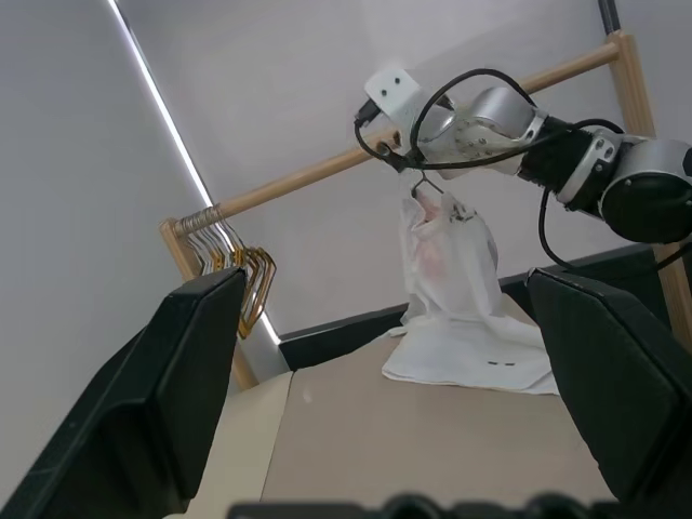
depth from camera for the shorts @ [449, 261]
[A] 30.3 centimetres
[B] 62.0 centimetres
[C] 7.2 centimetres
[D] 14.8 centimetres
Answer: B
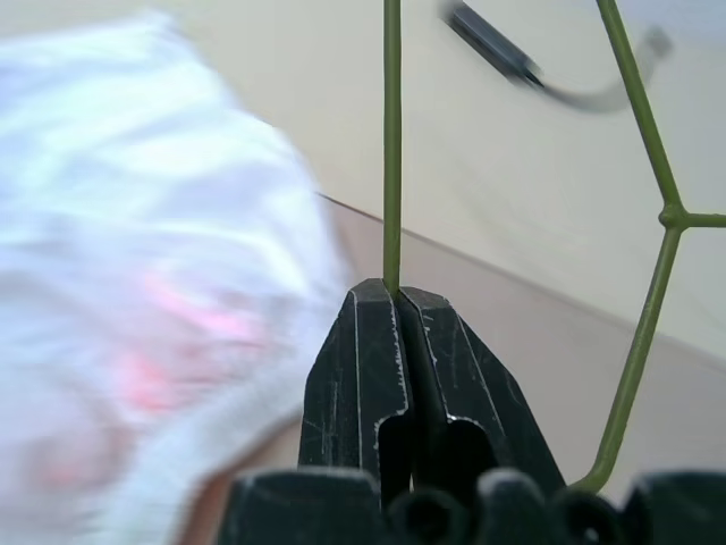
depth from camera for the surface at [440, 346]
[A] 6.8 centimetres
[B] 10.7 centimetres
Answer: A
